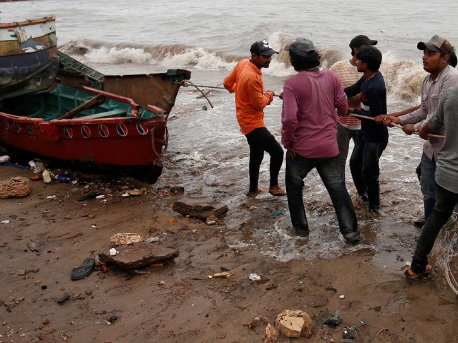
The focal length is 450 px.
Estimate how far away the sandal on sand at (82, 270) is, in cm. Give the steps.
Endpoints: (70, 279), (95, 259)
Physical size ≈ 26.2 cm
Apparent size = sqrt((95 - 70)^2 + (279 - 259)^2) = 32 px
Depth = focal length * physical size / apparent size = 450 * 26.2 / 32 = 368.4 cm
